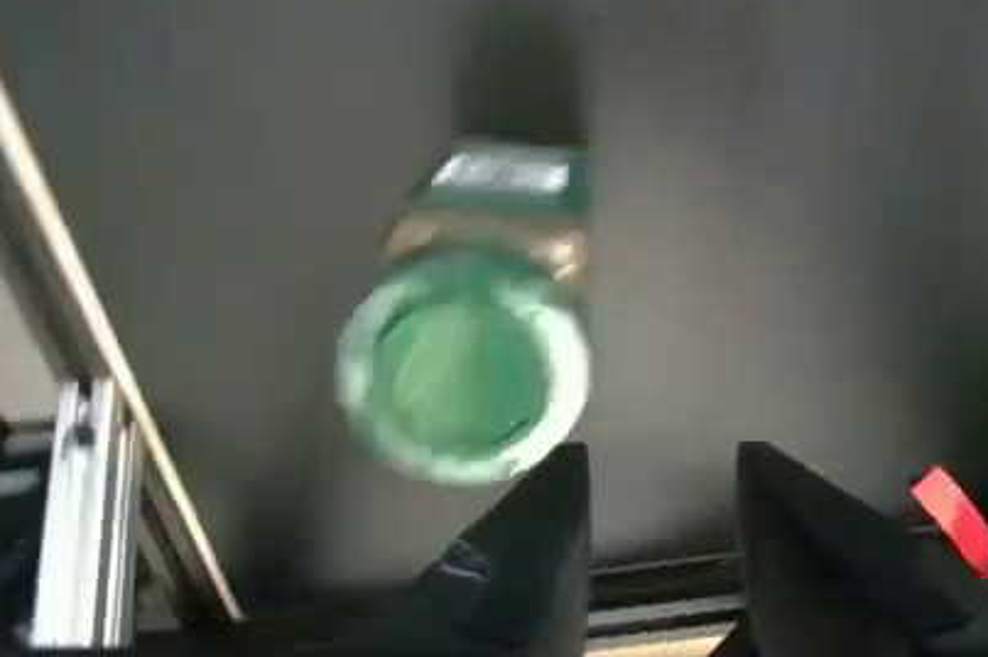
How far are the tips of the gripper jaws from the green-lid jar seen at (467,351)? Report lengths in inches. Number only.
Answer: 1.9
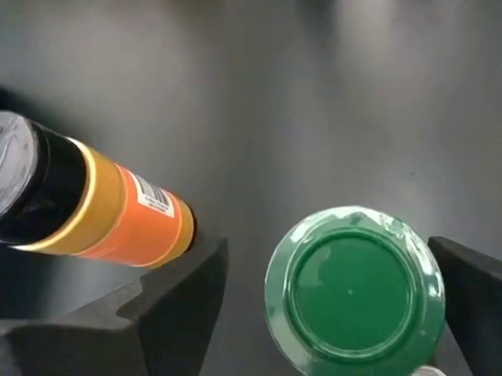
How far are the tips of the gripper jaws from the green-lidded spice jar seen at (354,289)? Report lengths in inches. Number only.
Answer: 1.1
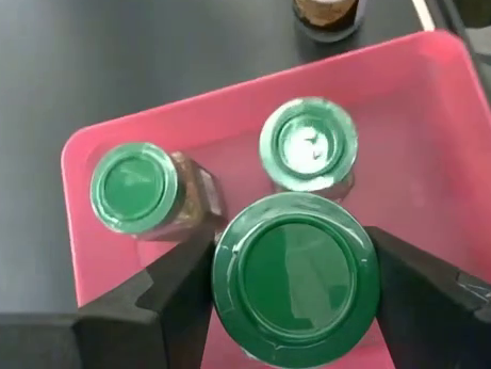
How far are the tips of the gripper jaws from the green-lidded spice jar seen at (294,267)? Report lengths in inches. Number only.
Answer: 0.8
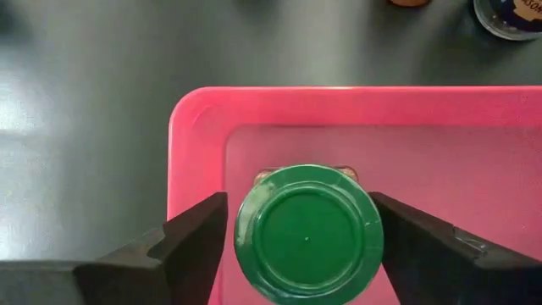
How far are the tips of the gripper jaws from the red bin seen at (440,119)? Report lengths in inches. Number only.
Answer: 4.7
